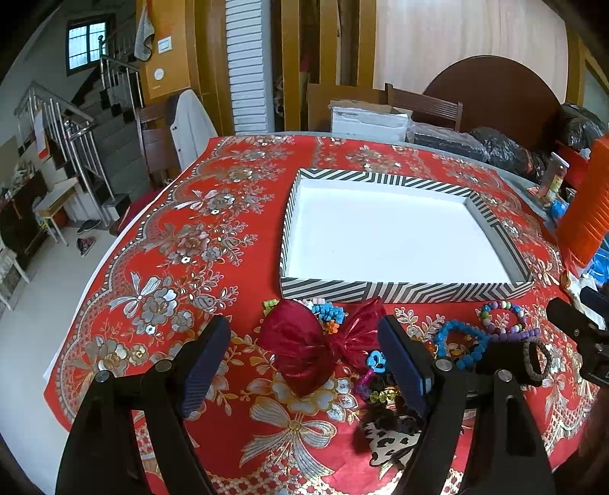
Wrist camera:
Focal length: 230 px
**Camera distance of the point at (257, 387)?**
171 mm

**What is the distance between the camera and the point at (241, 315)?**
220 mm

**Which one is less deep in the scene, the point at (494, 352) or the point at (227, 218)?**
The point at (494, 352)

